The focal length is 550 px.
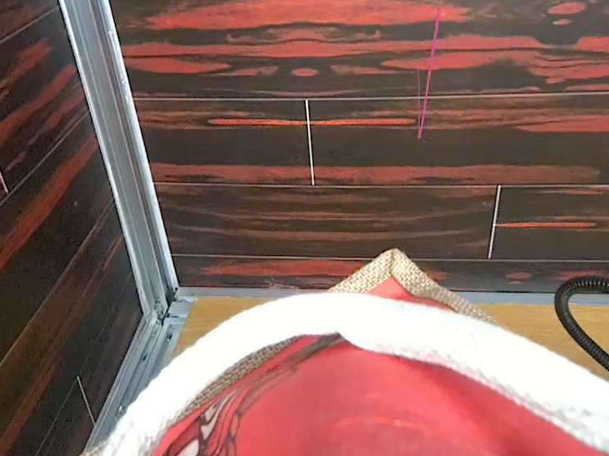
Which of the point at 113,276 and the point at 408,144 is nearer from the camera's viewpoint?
the point at 408,144

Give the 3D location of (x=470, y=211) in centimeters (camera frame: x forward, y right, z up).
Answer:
(66.5, 20.4, 2.0)

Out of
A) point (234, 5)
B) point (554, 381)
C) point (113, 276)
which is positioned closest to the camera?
point (554, 381)

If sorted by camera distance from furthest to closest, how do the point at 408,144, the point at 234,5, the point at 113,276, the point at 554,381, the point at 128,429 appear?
1. the point at 113,276
2. the point at 408,144
3. the point at 234,5
4. the point at 128,429
5. the point at 554,381

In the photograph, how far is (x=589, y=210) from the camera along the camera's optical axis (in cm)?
64.6

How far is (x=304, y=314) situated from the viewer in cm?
13.0

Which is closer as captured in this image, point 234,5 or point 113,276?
point 234,5

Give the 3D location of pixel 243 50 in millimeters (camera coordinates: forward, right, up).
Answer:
(583, -65, 180)

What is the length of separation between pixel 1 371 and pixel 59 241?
0.435 ft

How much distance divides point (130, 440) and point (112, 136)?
1.855 feet

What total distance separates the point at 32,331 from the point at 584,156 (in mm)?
606

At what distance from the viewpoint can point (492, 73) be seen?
22.38 inches

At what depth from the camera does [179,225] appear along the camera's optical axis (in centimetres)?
73.1

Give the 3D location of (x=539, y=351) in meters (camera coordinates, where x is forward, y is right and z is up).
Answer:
(0.112, 0.048, -0.023)

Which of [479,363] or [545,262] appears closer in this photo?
[479,363]

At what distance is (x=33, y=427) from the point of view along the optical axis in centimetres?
54.8

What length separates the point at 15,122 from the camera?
497 mm

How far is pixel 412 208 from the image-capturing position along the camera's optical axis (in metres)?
0.673

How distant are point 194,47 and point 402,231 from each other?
32.5 cm

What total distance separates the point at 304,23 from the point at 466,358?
19.63 inches

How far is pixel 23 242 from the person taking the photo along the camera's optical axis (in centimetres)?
51.7

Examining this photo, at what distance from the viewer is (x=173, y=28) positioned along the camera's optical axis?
0.579 meters

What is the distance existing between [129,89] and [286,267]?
294mm
